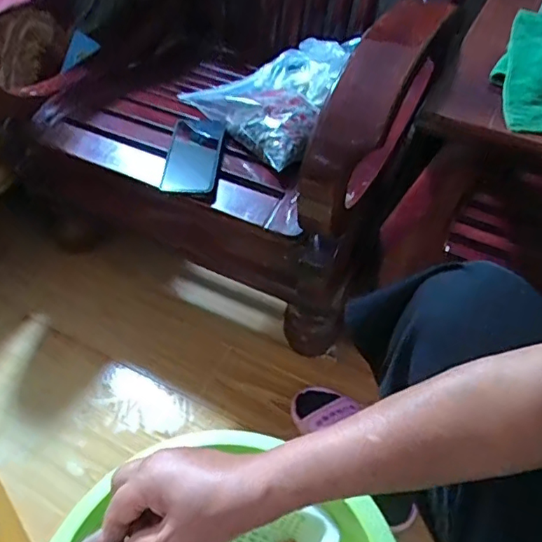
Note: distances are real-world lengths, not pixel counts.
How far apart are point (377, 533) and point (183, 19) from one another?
1021 millimetres

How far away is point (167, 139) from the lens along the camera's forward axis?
2.754 ft

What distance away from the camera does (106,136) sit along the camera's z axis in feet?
2.81

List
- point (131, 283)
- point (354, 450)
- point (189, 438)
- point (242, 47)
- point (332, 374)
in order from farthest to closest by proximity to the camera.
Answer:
1. point (242, 47)
2. point (131, 283)
3. point (332, 374)
4. point (189, 438)
5. point (354, 450)

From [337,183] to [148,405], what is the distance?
49.6cm

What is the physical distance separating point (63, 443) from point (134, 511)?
1.677 feet

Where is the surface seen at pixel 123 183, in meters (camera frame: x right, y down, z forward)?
(-0.227, -0.134, 0.828)

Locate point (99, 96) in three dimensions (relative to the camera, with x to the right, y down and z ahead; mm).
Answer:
(-381, -389, 1195)

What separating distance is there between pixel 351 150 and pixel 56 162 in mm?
520

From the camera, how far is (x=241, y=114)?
2.737 feet

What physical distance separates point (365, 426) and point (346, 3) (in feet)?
3.15

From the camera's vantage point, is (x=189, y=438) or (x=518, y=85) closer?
(x=518, y=85)

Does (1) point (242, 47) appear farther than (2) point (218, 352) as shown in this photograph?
Yes

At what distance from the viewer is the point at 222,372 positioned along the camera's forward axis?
92.0cm

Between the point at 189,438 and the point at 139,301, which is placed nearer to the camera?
the point at 189,438

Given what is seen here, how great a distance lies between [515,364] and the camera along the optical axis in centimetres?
35.0

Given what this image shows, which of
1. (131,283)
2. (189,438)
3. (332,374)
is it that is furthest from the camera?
(131,283)

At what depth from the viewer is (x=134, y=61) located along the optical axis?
1176 millimetres

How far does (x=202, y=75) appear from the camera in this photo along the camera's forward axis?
45.88 inches

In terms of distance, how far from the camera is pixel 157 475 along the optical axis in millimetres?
378

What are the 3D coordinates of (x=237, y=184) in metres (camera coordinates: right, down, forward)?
(-0.050, -0.127, 0.788)

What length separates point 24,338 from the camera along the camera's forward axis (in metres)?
0.95

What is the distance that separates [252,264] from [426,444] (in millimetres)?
525
